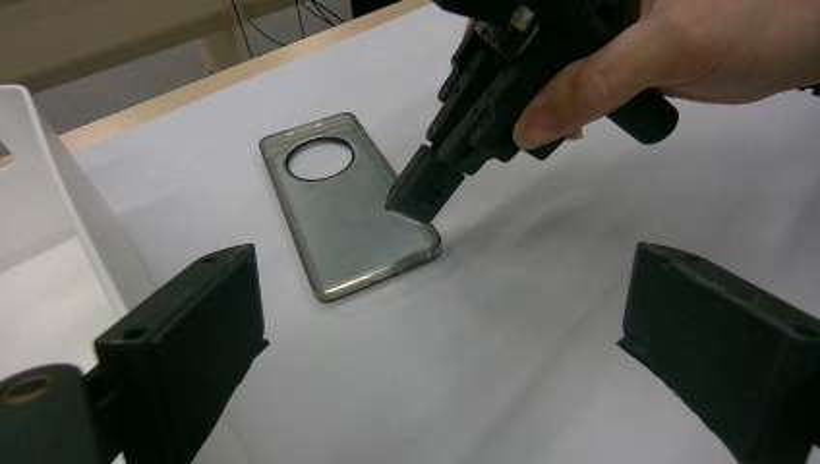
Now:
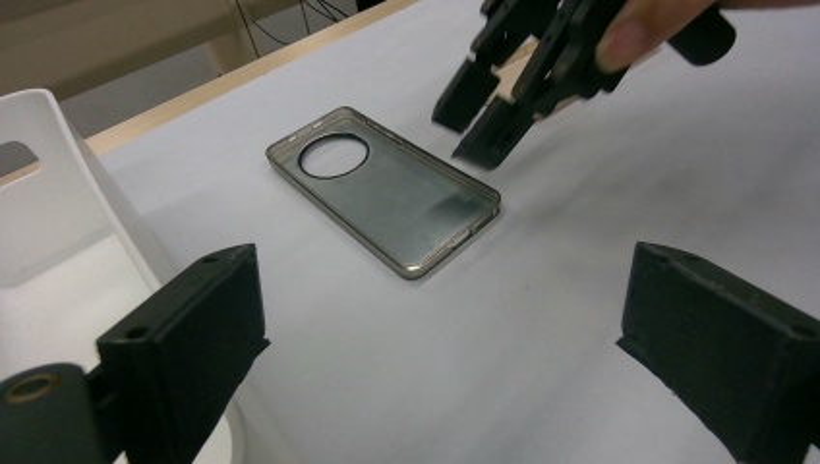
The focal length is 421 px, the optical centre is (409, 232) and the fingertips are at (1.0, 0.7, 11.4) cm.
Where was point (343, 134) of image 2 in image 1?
[337, 139]
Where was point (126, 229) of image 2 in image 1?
[89, 231]
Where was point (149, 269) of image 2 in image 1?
[108, 275]
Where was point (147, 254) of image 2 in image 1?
[111, 258]
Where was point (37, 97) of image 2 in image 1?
[12, 93]
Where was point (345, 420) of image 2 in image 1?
[304, 426]
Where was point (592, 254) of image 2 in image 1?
[547, 279]
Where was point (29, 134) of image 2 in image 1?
[4, 128]
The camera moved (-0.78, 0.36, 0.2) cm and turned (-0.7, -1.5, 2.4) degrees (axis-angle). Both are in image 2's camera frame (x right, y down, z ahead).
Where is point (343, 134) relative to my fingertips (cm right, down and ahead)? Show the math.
Match in image 1: (337, 139)
Lens distortion: small
Without the rotation = (337, 139) rotated by (0.7, 1.5, -2.4) degrees = (344, 137)
Disparity in y = 137 - 134 = 3 px, too small to triangulate
Depth by eye ~ 33.4 cm
Right of the camera = (x - centre x) * depth / focal length = (343 - 409) * 33.4 / 421 = -5.2 cm
Down from the camera = (y - centre y) * depth / focal length = (134 - 232) * 33.4 / 421 = -7.8 cm
From the fingertips = (right, down, depth) - fingertips = (-5.2, -7.8, 33.4) - (1.0, 0.7, 11.4) = (-6.2, -8.5, 22.0) cm
Would closing now pinch that exact spot? no
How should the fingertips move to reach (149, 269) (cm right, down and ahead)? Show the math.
Match in image 1: (108, 275)
Lens distortion: small
Without the rotation = (108, 275) rotated by (0.7, 1.5, -2.4) degrees = (127, 281)
Disparity in x = 127 - 149 = -22 px
Pixels from centre = 127 - 409 = -282 px
Depth = (focal length * move right - pixels from centre * move ahead) / disparity = (421 * (-0.78) - (-282) * 0.2) / (-22) = (-328.38 - (-56.4)) / (-22) = -271.98 / (-22) = 12.4 cm
Right of the camera = (x - centre x) * depth / focal length = (149 - 409) * 12.4 / 421 = -7.7 cm
Down from the camera = (y - centre y) * depth / focal length = (269 - 232) * 12.4 / 421 = 1.1 cm
From the fingertips = (right, down, depth) - fingertips = (-7.7, 1.1, 12.4) - (1.0, 0.7, 11.4) = (-8.7, 0.4, 1.0) cm
Would closing now pinch that exact spot? no
